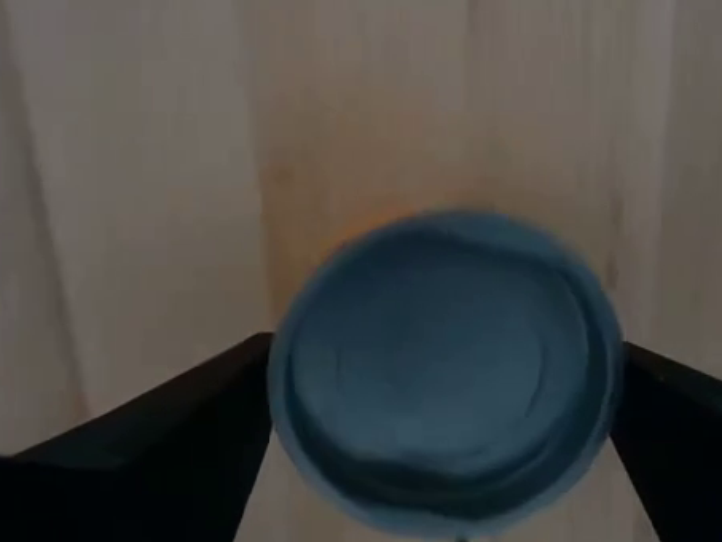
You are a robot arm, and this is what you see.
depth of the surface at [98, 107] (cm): 11.2
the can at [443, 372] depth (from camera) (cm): 9.4
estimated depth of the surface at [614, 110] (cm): 11.3
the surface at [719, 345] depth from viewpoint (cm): 12.7
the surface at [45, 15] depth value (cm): 10.8
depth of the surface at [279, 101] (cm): 11.2
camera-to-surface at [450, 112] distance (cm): 11.3
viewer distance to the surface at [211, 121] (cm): 11.3
